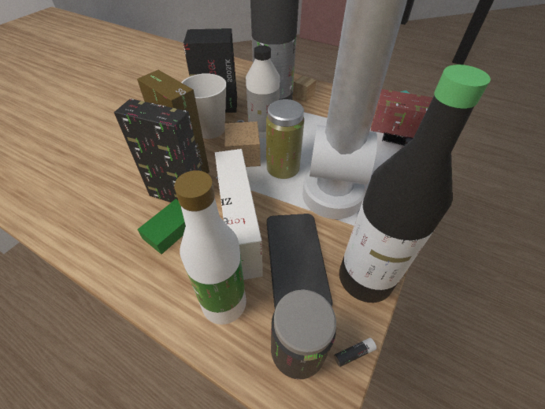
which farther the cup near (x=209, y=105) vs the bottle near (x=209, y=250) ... The cup.
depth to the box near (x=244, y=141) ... 0.560 meters.
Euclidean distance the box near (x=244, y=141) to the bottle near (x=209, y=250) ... 0.312 meters.
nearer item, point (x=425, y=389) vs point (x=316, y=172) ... Point (x=316, y=172).
